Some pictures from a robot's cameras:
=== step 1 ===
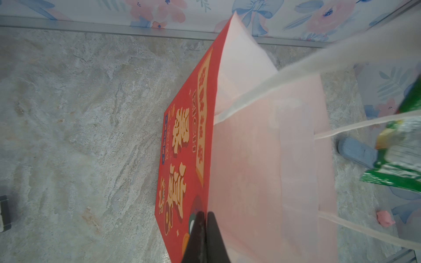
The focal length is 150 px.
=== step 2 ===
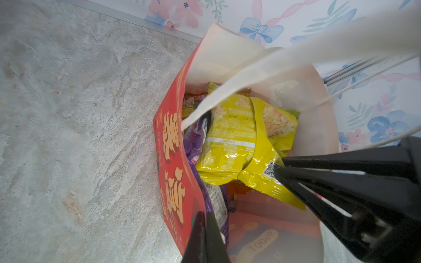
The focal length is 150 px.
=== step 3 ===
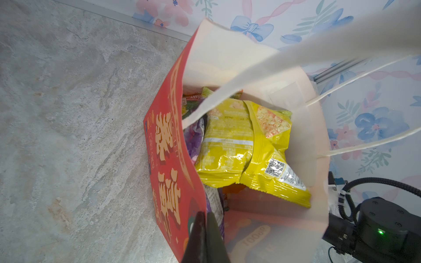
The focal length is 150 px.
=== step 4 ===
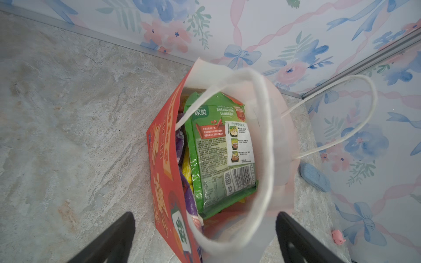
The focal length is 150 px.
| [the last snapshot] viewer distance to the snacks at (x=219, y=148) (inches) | 8 |
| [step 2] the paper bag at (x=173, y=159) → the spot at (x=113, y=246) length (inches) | 10 |
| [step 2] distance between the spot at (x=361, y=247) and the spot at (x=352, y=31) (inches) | 18 |
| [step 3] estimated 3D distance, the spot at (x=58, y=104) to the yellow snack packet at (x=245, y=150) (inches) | 14 |
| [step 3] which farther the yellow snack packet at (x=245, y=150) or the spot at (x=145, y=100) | spot at (x=145, y=100) |
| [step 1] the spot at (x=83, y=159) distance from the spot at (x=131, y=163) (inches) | 4 |
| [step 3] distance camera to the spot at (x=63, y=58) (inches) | 12 |
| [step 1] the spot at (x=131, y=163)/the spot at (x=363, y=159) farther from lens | spot at (x=363, y=159) |
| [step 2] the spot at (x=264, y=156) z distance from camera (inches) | 6 |
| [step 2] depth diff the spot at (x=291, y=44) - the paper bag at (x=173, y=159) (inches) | 15 |
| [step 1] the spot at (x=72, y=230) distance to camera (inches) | 11 |
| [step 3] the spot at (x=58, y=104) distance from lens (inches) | 11 |
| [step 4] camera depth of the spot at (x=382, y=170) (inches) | 22 |
